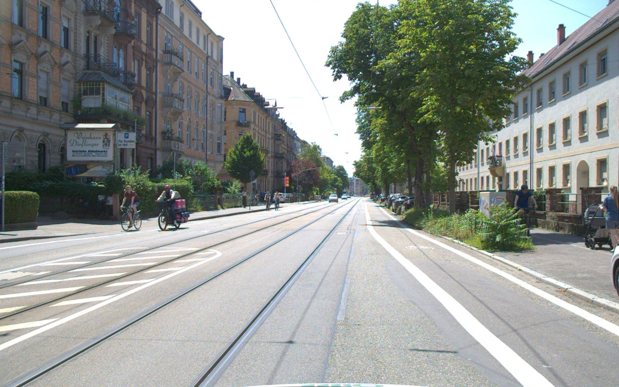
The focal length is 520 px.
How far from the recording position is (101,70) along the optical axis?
34106 mm

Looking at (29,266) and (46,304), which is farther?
(29,266)

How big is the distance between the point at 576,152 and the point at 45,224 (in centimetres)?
3087

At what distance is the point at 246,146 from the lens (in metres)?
69.6

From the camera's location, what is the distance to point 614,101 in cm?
2855

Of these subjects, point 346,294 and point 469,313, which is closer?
point 469,313

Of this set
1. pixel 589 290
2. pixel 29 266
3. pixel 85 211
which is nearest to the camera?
pixel 589 290

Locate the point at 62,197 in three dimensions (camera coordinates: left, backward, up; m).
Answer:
(12.90, -26.59, -0.35)

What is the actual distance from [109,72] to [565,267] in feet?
115

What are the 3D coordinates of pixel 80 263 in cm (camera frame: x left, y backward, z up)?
(497, -1107, -148)

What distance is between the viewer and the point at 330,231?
66.9 ft

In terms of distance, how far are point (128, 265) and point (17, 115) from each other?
21266 millimetres

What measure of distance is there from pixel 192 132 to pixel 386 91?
3275 centimetres

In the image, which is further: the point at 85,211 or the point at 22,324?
the point at 85,211

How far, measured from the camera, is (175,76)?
164 ft

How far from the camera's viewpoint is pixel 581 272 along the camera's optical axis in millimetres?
10002

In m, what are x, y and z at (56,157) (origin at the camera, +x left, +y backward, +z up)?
(15.55, -31.38, 1.87)

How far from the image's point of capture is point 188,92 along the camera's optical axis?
182 ft

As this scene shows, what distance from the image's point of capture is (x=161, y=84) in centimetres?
4706

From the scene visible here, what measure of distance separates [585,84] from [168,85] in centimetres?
3495

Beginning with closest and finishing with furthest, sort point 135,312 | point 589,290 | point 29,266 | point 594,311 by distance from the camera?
1. point 135,312
2. point 594,311
3. point 589,290
4. point 29,266

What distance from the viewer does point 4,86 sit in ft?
88.1

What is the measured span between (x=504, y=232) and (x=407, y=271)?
550 centimetres
